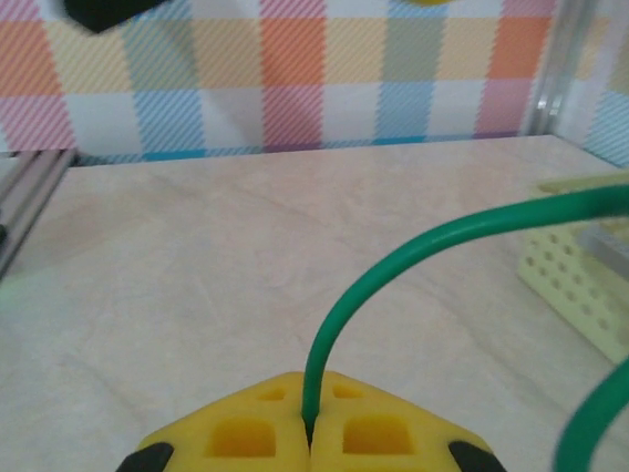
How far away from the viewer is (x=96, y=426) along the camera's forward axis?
0.797 ft

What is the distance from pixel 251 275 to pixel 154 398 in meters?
0.13

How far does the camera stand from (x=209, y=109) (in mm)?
602

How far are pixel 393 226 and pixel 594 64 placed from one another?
451mm

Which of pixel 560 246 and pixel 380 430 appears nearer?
pixel 380 430

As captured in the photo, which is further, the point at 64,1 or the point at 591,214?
the point at 64,1

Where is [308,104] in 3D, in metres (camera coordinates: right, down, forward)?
(-0.009, -0.191, 0.631)

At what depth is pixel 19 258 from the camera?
0.37 meters

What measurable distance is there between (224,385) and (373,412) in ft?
0.71

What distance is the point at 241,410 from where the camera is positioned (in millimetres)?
74

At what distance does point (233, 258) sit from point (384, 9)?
419 mm

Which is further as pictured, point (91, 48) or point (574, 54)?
point (574, 54)

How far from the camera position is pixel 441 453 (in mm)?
61

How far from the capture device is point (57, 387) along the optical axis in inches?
10.39

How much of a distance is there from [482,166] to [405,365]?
0.37 metres

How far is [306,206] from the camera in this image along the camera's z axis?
466mm

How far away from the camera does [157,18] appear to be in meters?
0.53

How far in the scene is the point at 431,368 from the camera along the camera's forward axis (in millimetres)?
287

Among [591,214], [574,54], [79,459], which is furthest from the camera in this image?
[574,54]

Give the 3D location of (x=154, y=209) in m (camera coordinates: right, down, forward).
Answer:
(-0.168, -0.027, 0.452)

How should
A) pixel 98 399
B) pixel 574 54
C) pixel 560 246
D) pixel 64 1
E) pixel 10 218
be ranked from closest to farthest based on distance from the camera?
pixel 64 1 < pixel 98 399 < pixel 560 246 < pixel 10 218 < pixel 574 54

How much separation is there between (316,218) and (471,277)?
0.16 metres

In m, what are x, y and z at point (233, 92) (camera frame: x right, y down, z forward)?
(-0.113, -0.199, 0.598)
